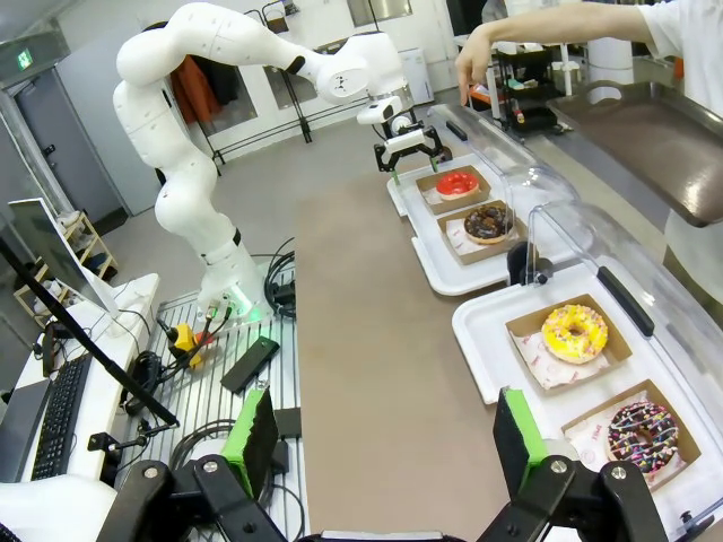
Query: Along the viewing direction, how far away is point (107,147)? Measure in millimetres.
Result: approx. 3582 mm
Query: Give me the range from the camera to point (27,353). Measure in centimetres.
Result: approx. 205.1 cm
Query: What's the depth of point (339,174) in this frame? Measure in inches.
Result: approx. 121.6 in
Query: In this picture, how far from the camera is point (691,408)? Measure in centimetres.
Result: approx. 38.9 cm
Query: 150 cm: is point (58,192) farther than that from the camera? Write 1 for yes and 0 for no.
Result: 1
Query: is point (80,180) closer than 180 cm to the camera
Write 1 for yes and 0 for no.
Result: 0
